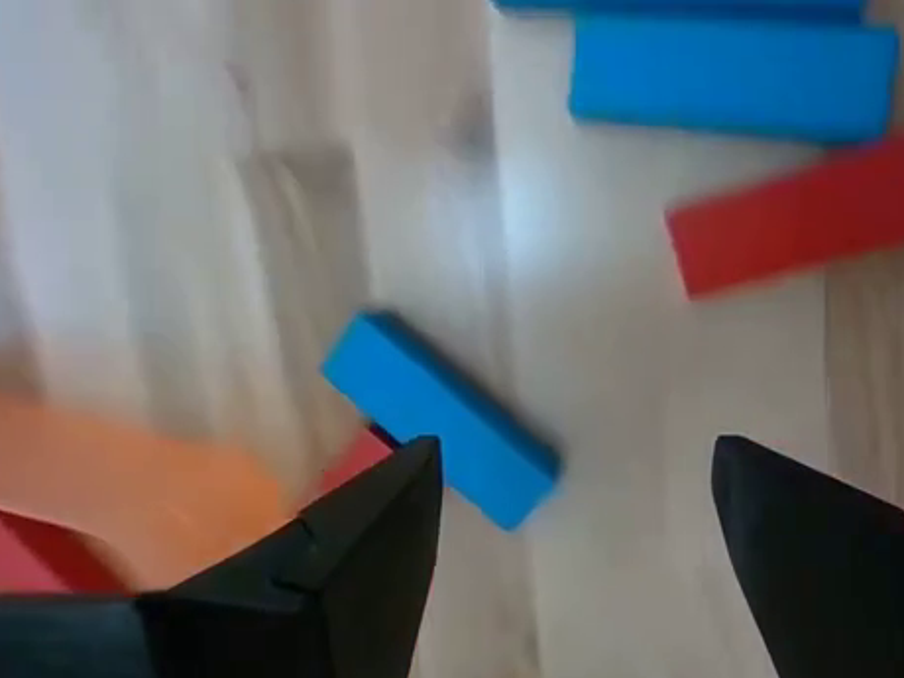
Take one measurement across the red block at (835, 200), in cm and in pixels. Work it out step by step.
Actual span ≈ 2.3 cm
Edge pixels: (823, 163), (853, 254)
Span in pixels = √((853 - 823)² + (254 - 163)²) = 96 px
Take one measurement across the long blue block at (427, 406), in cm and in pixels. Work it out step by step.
Actual span ≈ 7.4 cm
Edge pixels: (343, 334), (539, 501)
Span in pixels = √((539 - 343)² + (501 - 334)²) = 257 px
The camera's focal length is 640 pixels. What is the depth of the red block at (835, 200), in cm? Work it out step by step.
Distance = focal length × actual span / span in pixels = 640 × 2.3 / 96 = 15.3 cm
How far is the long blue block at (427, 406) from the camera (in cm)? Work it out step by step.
Distance = focal length × actual span / span in pixels = 640 × 7.4 / 257 = 18.4 cm
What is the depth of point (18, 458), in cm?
21.8
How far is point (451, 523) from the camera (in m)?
0.208
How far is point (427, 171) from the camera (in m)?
0.186
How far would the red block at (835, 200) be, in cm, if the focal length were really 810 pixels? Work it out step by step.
Distance = focal length × actual span / span in pixels = 810 × 2.3 / 96 = 19.4 cm
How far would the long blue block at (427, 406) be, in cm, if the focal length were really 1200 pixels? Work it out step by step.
Distance = focal length × actual span / span in pixels = 1200 × 7.4 / 257 = 34.6 cm
